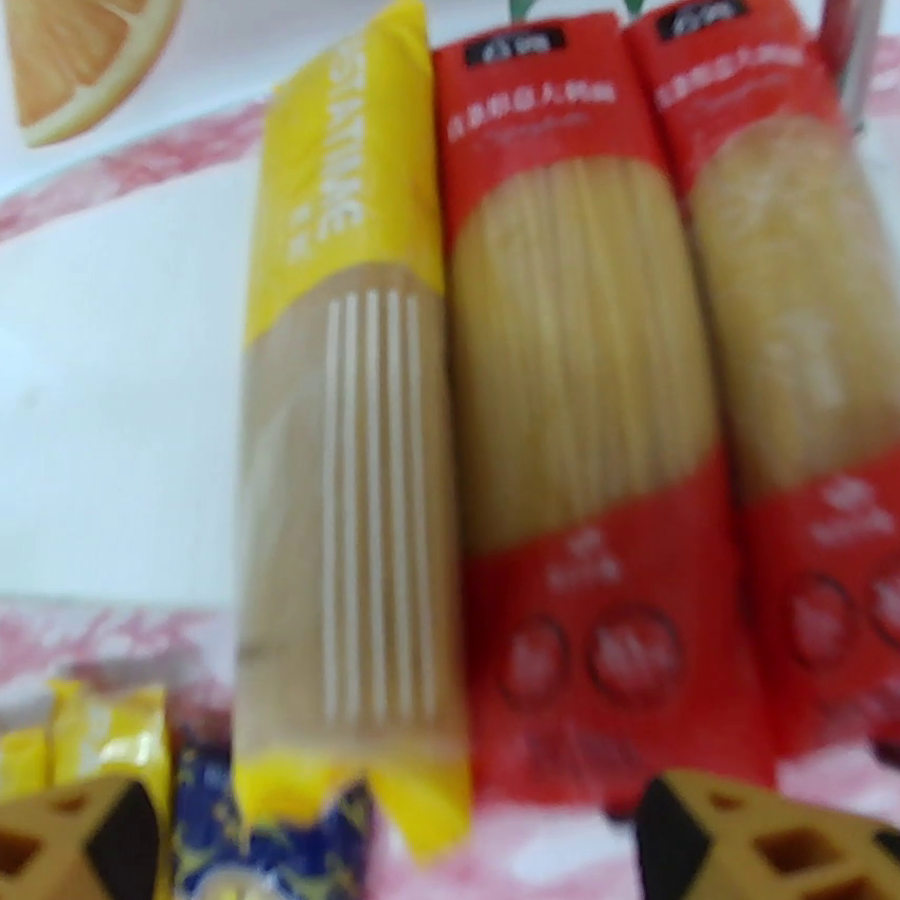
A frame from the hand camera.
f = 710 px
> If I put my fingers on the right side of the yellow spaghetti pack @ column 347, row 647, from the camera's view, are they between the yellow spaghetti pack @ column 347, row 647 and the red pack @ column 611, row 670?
Yes.
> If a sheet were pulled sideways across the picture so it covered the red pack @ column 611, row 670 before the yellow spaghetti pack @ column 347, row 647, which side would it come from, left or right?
Right.
